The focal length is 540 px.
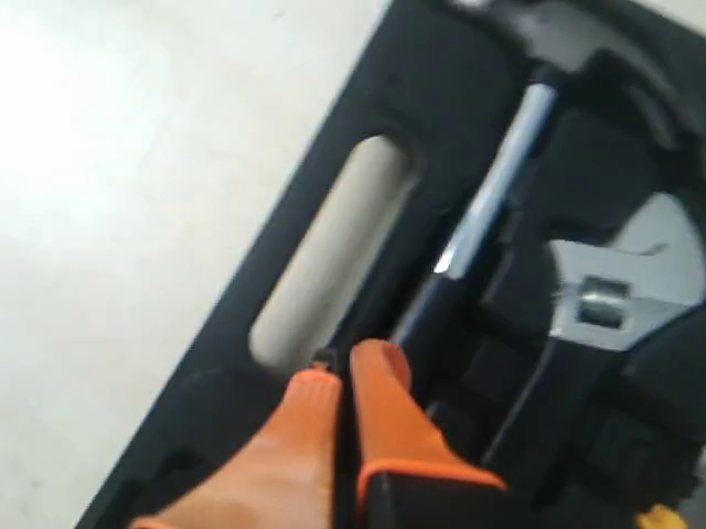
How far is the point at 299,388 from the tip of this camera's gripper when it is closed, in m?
0.027

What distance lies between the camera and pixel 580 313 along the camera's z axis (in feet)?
0.538

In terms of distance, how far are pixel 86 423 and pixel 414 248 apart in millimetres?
136

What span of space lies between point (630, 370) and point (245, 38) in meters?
0.185

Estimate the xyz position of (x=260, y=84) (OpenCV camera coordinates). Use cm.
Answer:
(-3.6, -6.3, 22.0)

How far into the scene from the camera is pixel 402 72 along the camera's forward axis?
17.2 centimetres

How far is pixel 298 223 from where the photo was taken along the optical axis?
0.165 meters

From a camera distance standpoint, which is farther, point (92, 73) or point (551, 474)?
point (92, 73)

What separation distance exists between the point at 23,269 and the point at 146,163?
0.198 ft

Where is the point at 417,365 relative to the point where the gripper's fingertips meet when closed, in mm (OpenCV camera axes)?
(20, 5, 42)

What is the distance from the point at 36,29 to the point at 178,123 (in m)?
0.072

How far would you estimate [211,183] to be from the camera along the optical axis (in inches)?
8.39

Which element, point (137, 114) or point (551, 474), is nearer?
point (551, 474)

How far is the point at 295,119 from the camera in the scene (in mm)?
217

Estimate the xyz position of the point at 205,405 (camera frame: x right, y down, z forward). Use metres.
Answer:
(-0.043, 0.048, 0.160)

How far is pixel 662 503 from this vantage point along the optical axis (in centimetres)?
16.0

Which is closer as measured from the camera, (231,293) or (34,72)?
(231,293)

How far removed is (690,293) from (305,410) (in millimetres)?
134

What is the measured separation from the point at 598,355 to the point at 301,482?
0.123 metres

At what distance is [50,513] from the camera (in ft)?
0.641

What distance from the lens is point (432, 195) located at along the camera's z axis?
0.168 metres

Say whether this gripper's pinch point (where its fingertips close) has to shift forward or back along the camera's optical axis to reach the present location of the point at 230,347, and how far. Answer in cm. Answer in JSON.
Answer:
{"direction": "forward", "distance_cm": 4.1}

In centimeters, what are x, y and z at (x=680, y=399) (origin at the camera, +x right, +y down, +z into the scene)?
(9.6, 4.6, 16.0)

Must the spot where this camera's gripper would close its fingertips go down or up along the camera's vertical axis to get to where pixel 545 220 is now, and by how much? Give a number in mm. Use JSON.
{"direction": "up", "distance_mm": 38}

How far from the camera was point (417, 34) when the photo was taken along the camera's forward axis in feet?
0.571
